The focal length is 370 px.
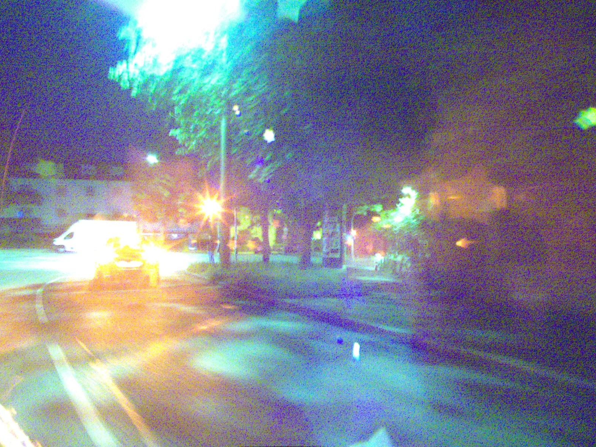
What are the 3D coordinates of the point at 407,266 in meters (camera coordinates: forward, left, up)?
(19.01, -5.52, -2.14)

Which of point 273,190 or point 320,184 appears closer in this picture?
point 320,184

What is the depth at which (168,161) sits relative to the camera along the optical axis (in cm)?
3461

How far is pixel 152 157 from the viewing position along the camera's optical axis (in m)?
35.9

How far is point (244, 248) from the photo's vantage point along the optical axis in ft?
220

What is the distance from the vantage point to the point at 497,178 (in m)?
7.98

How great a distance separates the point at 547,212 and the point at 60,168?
55405mm

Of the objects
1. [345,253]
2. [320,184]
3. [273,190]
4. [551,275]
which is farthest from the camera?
[345,253]

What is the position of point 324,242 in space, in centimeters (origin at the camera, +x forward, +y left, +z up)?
(5916, -413, -288)

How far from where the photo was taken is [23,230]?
138 feet

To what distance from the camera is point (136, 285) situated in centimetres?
1018

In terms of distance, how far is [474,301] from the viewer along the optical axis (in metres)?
10.5

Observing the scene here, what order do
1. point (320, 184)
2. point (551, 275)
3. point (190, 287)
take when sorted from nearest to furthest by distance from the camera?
point (551, 275) → point (190, 287) → point (320, 184)

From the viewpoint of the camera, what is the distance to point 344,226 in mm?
20905

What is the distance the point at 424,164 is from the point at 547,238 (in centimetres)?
305

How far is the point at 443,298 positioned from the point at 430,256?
2319 mm

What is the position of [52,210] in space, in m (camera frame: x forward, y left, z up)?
(44.02, 29.79, 1.58)

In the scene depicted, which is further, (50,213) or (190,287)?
(50,213)

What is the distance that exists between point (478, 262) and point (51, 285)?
13.5 m

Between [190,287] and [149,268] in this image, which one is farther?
[190,287]

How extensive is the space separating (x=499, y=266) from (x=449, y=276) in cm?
327

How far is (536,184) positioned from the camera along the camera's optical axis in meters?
7.90

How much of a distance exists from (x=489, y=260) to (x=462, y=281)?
1.21 m
